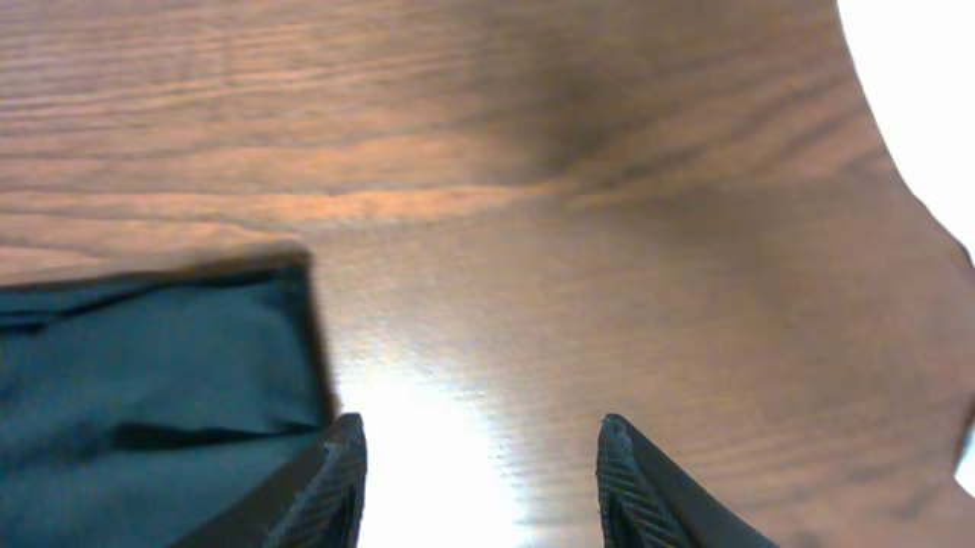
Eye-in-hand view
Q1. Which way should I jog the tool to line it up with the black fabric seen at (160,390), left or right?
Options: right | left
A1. left

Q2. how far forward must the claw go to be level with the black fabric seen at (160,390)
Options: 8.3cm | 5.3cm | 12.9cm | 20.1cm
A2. 12.9cm

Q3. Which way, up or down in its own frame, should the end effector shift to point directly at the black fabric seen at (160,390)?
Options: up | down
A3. down

